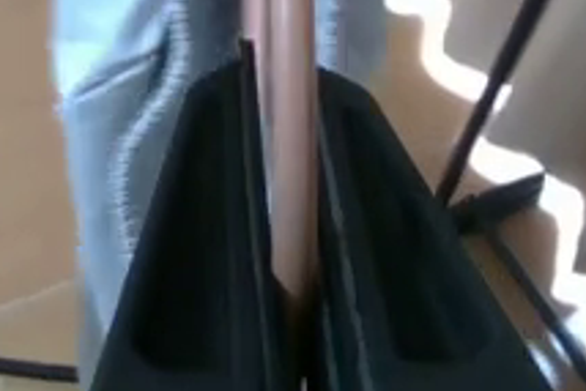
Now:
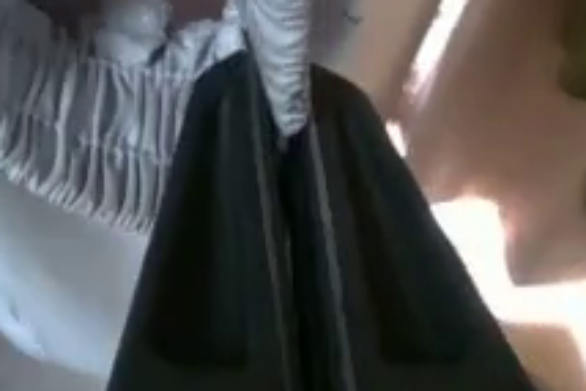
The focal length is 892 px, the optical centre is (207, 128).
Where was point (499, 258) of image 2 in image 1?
out of view
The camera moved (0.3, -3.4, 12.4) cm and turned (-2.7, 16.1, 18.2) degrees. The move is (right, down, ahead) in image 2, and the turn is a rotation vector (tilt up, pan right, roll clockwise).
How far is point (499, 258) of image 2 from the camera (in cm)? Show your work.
Match in image 1: out of view, so can't triangulate
Estimated depth ≈ 104.9 cm
